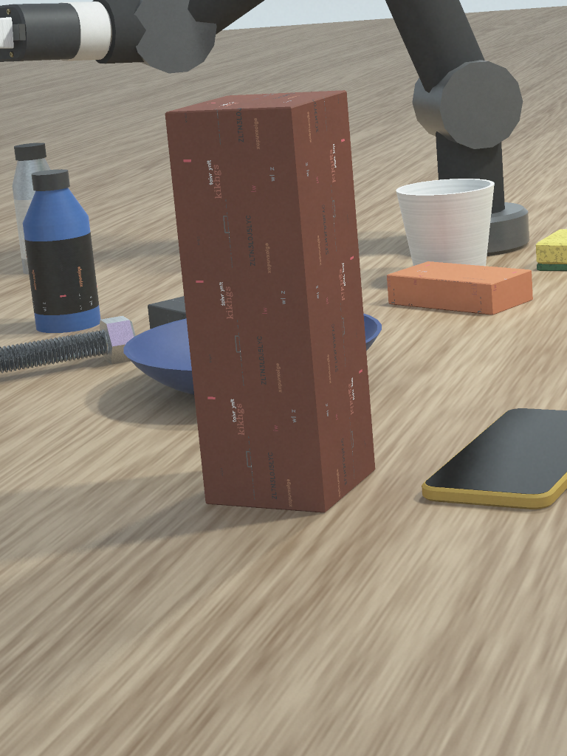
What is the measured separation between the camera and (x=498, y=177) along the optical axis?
59.18 inches

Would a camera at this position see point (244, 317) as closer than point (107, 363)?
Yes

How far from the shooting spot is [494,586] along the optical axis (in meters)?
0.751

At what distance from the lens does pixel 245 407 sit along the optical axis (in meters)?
0.868

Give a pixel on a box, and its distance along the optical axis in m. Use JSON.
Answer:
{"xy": [460, 287], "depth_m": 1.282}

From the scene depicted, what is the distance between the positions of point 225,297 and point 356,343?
8.4cm

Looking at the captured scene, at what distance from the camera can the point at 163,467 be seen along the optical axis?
3.171 ft

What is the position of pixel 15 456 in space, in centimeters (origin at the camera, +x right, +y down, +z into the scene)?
(-16.6, 4.9, 101.4)

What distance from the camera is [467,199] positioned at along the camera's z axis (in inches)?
53.47

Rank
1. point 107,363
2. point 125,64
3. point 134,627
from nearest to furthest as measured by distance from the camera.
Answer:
point 134,627 < point 107,363 < point 125,64

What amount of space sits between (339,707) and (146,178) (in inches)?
64.07

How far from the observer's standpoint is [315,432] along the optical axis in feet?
2.804

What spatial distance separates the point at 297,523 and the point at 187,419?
222 millimetres

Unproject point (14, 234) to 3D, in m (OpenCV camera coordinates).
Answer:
(-0.304, -0.162, 1.848)

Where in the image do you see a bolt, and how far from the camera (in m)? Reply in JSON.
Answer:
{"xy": [71, 347], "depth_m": 1.209}

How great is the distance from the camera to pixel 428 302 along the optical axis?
1.307m

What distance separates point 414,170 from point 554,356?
3.145 ft

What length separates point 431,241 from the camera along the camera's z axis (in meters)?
1.374

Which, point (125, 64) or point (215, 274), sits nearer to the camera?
point (215, 274)
